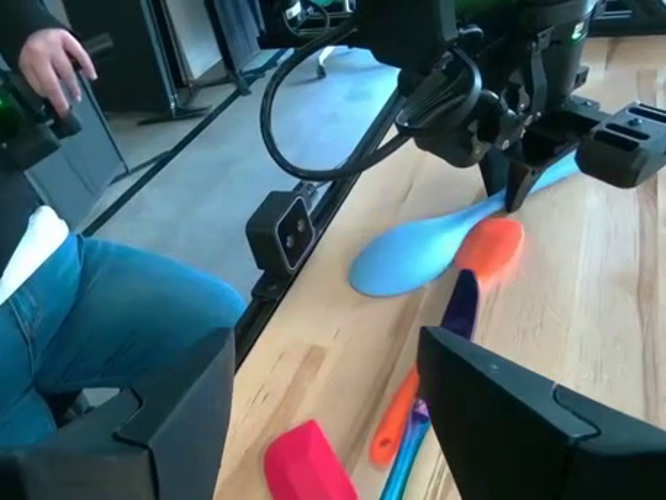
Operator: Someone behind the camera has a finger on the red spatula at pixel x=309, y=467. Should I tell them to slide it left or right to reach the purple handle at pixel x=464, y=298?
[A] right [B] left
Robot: A
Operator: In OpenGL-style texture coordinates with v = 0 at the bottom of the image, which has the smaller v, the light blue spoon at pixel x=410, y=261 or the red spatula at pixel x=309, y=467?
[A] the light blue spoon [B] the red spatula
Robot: B
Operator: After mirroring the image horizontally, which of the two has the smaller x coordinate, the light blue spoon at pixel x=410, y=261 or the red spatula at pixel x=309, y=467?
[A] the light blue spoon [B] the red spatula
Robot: A
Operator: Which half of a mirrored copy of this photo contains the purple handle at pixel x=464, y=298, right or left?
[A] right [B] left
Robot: B
